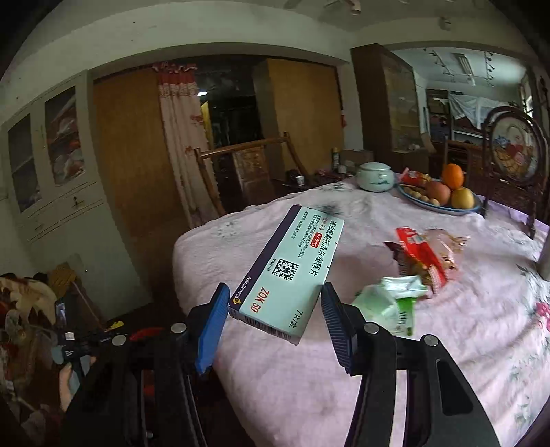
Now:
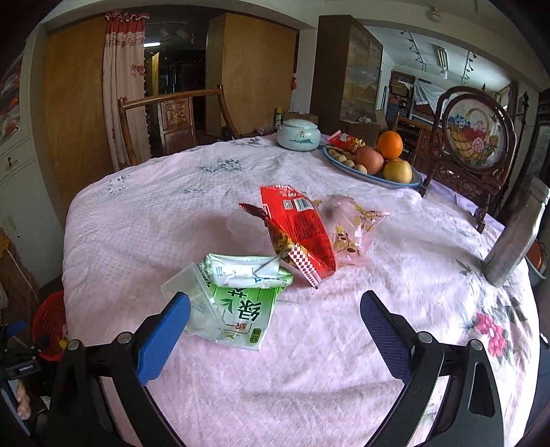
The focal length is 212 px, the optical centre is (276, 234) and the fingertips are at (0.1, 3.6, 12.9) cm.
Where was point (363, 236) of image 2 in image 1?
[454, 257]
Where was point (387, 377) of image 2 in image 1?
[486, 351]
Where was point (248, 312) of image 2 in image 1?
[399, 318]
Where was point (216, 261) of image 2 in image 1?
[387, 281]
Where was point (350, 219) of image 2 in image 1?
[447, 245]
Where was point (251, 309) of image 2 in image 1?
[400, 316]
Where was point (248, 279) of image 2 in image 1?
[406, 292]
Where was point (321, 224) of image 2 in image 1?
[432, 251]
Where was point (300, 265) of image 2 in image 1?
[433, 280]
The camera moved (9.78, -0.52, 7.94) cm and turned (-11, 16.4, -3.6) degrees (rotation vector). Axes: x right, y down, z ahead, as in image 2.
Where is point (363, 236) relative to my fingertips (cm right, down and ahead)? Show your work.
Match in image 1: (454, 257)
Lens distortion: too large to triangulate
Estimated depth ≈ 23.1 cm
Right of the camera ≈ 10.0 cm
Down from the camera ≈ 0.2 cm
From the fingertips = (right, down, depth) - fingertips = (10.0, 0.2, 23.1) - (0.1, 3.6, 12.9) = (9.9, -3.4, 10.2) cm
Between the fingers? no
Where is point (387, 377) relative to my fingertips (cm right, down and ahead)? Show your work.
Match in image 1: (486, 351)
Lens distortion: too large to triangulate
Estimated depth ≈ 14.1 cm
Right of the camera ≈ 10.2 cm
Down from the camera ≈ 13.1 cm
From the fingertips = (right, down, depth) - fingertips = (10.2, 13.1, 14.1) - (0.1, 3.6, 12.9) = (10.1, 9.5, 1.2) cm
Between the fingers? no
